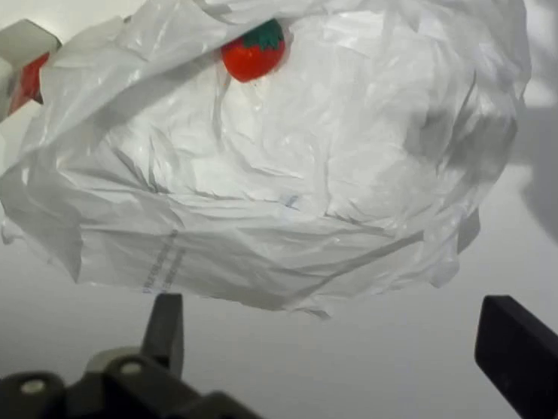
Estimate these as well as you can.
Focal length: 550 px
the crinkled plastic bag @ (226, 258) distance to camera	0.457 m.
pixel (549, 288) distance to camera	0.488 m.
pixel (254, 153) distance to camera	0.451 m.
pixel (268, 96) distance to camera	0.426 m.
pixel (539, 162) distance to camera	0.426 m.
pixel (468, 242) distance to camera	0.476 m.
